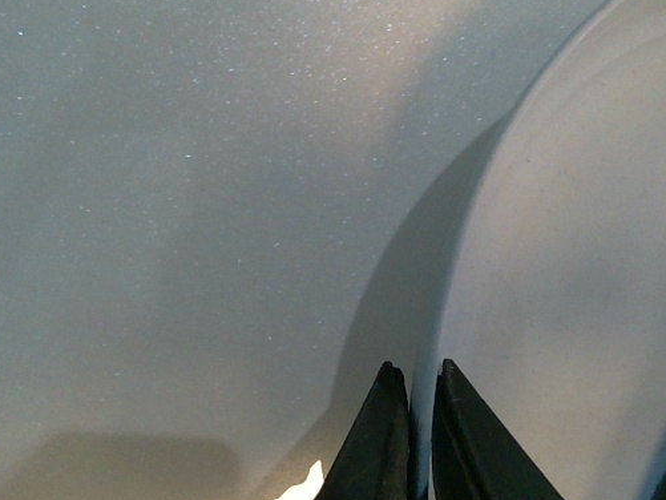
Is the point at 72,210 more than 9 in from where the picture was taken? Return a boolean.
false
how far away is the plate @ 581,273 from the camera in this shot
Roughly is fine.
About 0.11 m.
